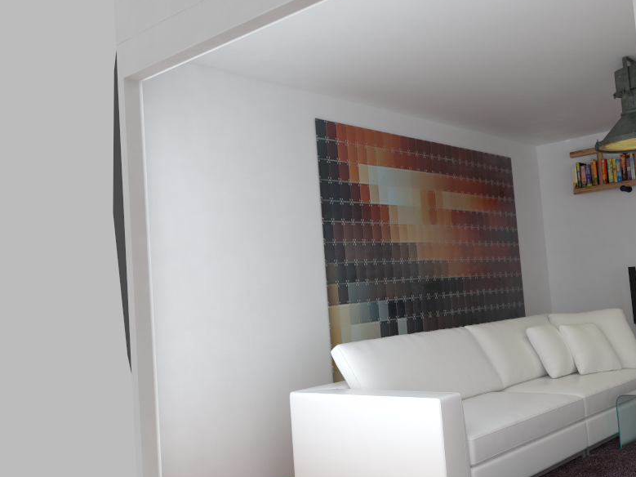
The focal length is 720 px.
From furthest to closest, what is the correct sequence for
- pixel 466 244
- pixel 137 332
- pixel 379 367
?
pixel 466 244, pixel 379 367, pixel 137 332

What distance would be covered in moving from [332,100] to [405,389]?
220 cm

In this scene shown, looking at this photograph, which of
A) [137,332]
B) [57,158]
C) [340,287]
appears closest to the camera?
[137,332]

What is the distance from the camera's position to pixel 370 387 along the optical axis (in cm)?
384

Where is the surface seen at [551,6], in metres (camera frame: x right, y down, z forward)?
(1.21, -1.20, 3.72)

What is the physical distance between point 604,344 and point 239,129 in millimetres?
3039

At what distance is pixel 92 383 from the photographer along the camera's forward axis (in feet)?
17.0

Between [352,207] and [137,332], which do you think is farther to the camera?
[352,207]

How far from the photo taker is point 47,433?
4798mm

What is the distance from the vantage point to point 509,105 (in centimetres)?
571

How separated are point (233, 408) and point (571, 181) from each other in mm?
4531

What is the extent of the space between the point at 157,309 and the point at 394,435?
4.69ft

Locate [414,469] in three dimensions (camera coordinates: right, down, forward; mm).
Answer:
(444, 1062, 3320)

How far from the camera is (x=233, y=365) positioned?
13.9ft

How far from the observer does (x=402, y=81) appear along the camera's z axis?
16.0 feet

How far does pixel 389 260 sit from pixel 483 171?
1.72m

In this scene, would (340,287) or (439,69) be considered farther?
(340,287)

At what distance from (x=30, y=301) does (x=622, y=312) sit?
437 centimetres

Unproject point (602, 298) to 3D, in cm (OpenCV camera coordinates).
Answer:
(277, 59, 696)

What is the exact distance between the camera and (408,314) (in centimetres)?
551

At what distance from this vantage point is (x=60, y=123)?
5.32 metres

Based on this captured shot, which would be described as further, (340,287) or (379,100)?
(379,100)

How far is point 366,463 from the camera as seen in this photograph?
3.51m
